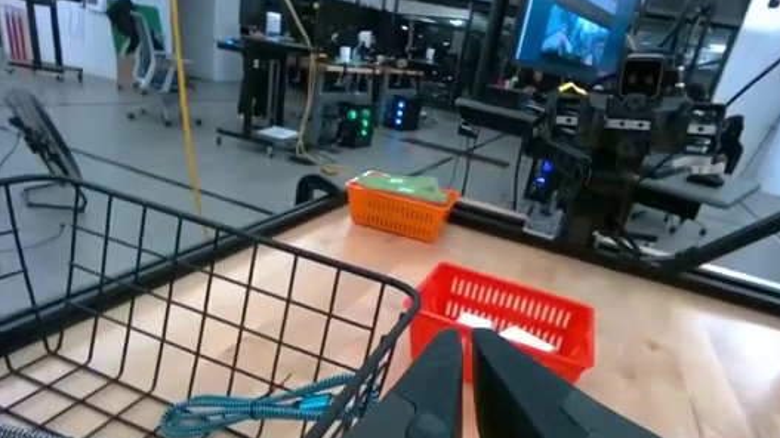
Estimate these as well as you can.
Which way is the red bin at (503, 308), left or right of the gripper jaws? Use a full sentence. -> The side of the gripper that the red bin at (503, 308) is on is the right.
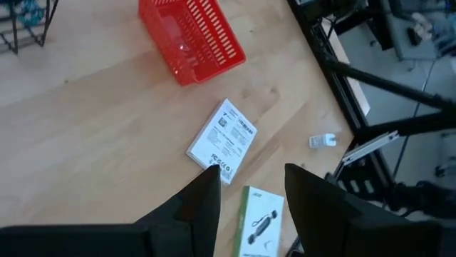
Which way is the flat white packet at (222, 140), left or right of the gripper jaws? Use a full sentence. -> The side of the gripper that the flat white packet at (222, 140) is on is the left.
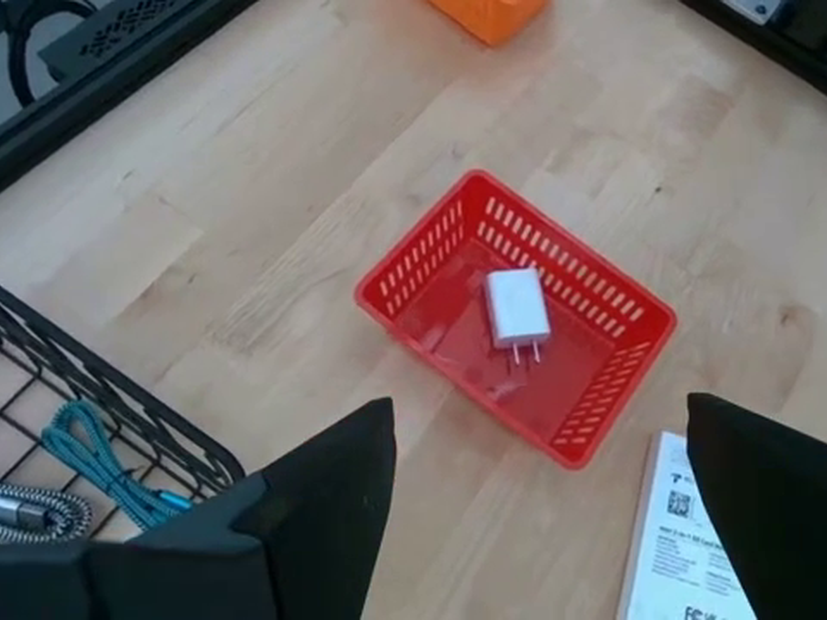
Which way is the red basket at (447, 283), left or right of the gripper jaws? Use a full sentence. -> The side of the gripper that the red basket at (447, 283) is on is the left.
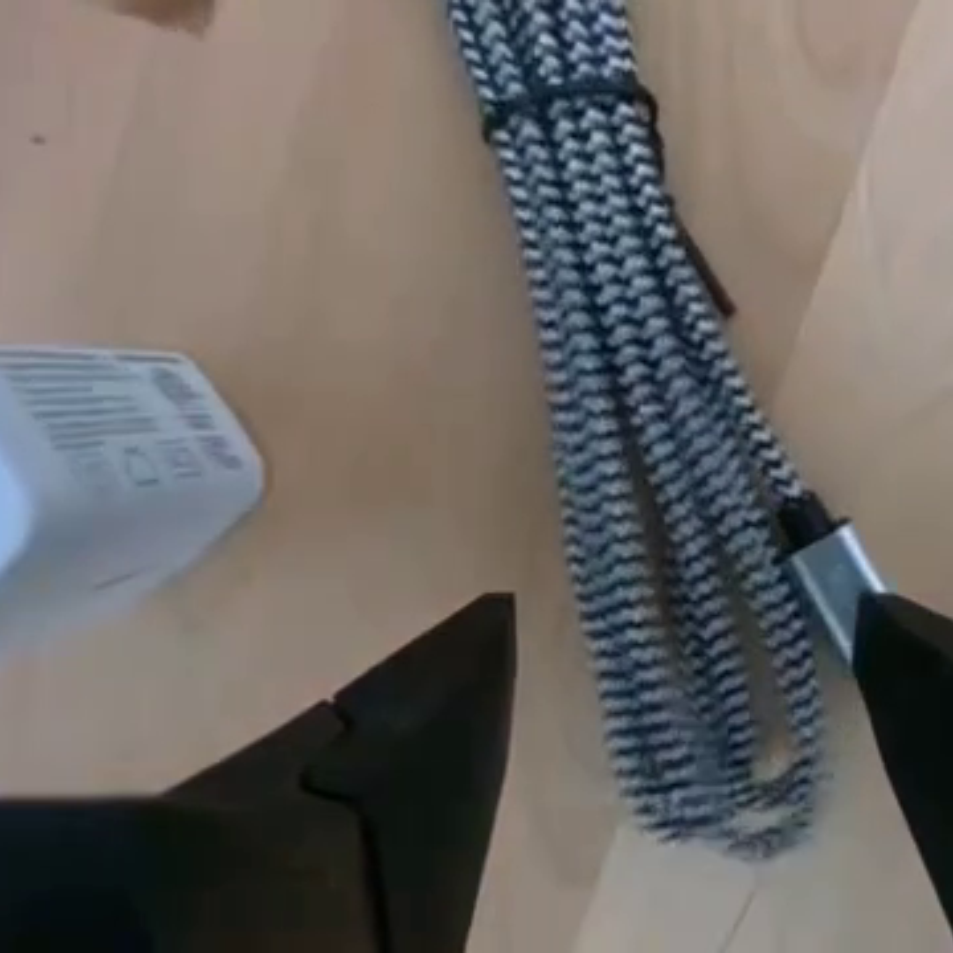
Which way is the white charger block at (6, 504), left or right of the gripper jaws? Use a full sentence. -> The side of the gripper that the white charger block at (6, 504) is on is the left.
